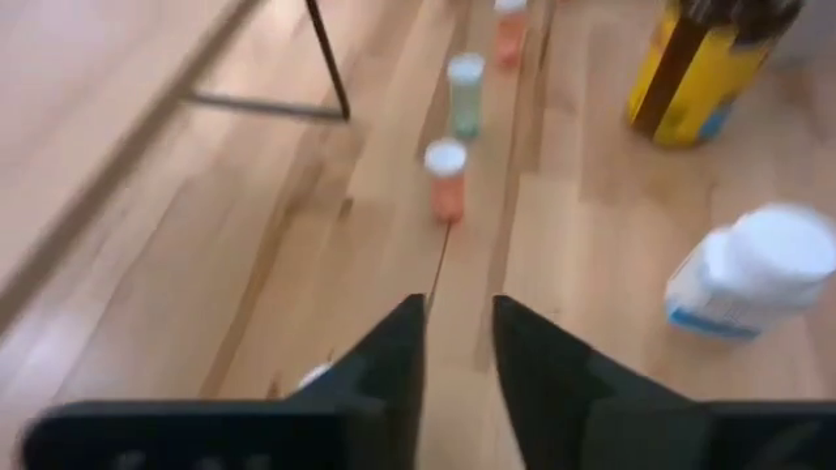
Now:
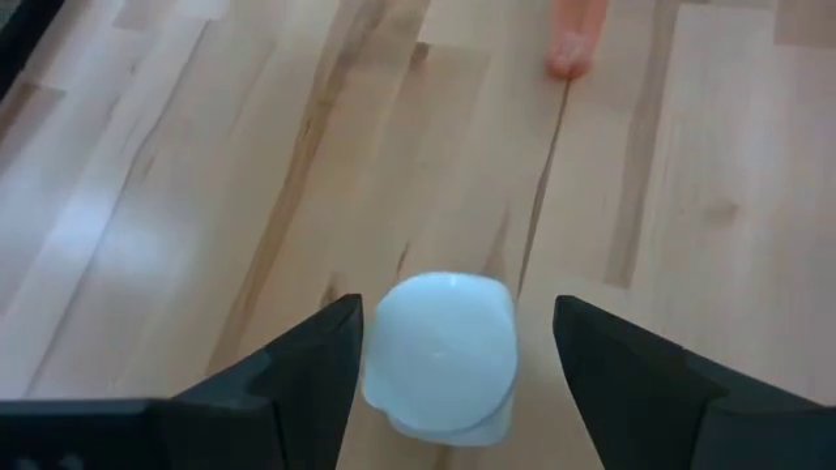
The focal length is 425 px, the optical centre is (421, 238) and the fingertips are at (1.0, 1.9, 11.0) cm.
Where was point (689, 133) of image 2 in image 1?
[528, 261]
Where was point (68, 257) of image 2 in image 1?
[42, 383]
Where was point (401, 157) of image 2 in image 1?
[332, 281]
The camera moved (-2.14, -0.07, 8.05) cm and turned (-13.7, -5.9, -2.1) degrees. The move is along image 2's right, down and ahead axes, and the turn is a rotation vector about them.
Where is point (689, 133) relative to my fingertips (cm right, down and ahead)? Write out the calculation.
In image 1: (528, 261)
Lens distortion: small
Corrected for the turn = (528, 261) rotated by (13.7, 5.9, 2.1) degrees = (579, 162)
Parallax in x = 579 - 689 = -110 px
Pixels from centre = 579 - 421 = 158 px
Depth = (focal length * move right - pixels from centre * move ahead) / parallax = (425 * (-2.14) - 158 * 8.05) / (-110) = (-909.5 - 1271.9) / (-110) = -2181.4 / (-110) = 19.8 cm
Right of the camera: about 12.6 cm
Down from the camera: about -5.0 cm
Offset = (right, down, depth) - fingertips = (12.6, -5.0, 19.8) - (1.0, 1.9, 11.0) = (11.6, -6.9, 8.8) cm
Would the fingertips close on that exact spot? no
